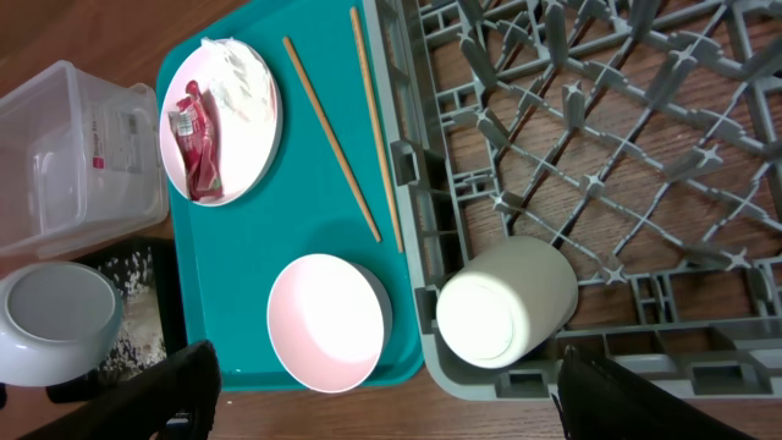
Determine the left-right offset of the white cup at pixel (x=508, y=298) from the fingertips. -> Right by 6.4 cm.
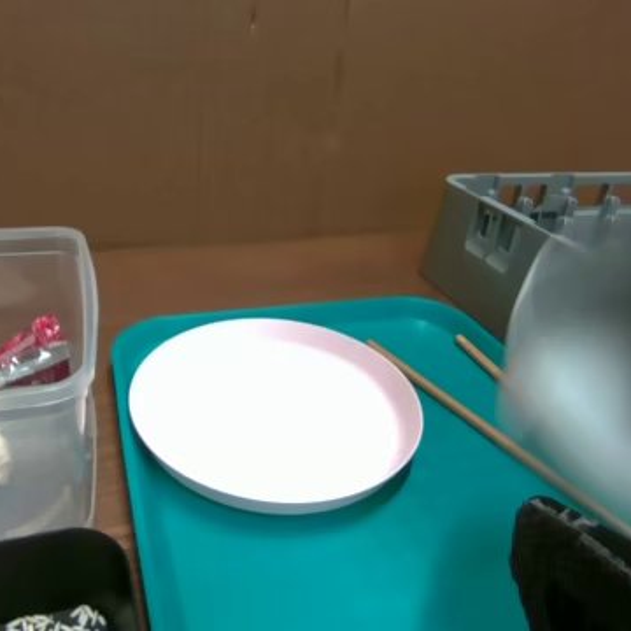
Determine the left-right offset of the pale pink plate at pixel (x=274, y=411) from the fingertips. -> Right by 2.0 cm.
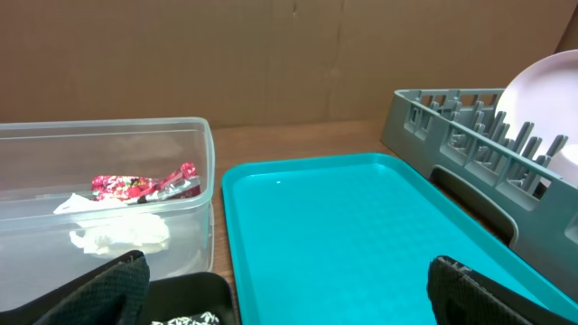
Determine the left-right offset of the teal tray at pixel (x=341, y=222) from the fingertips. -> Right by 6.5 cm.
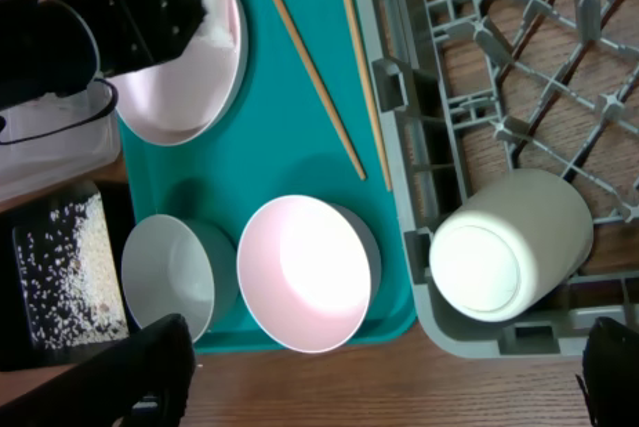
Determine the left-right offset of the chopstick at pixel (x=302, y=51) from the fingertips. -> Left by 7.3 cm.
